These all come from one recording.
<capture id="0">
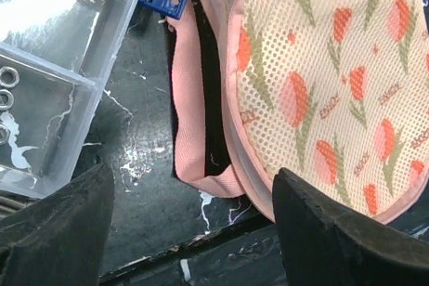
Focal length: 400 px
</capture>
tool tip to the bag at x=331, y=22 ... 6 inches.
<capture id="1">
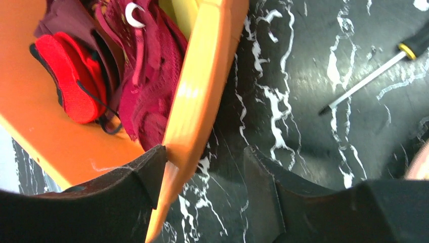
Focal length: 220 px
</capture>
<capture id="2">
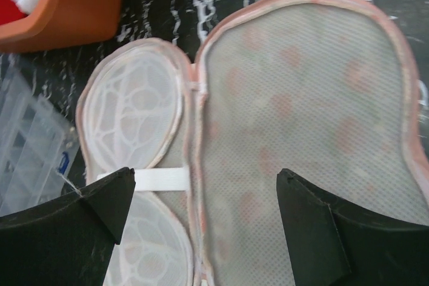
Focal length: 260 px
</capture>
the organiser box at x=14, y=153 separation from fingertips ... 16 inches.
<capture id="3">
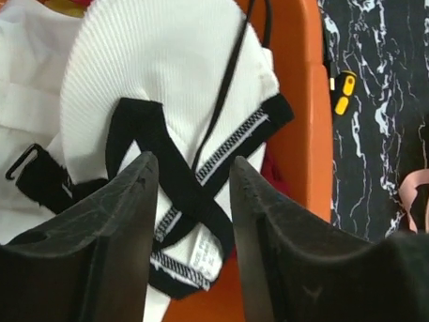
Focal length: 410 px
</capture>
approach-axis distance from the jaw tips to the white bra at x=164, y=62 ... 2 inches.
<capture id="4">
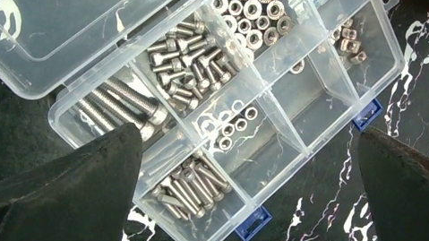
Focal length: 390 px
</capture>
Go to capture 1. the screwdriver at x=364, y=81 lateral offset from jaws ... Right by 5 inches.
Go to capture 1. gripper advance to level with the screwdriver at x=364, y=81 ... 2 inches.
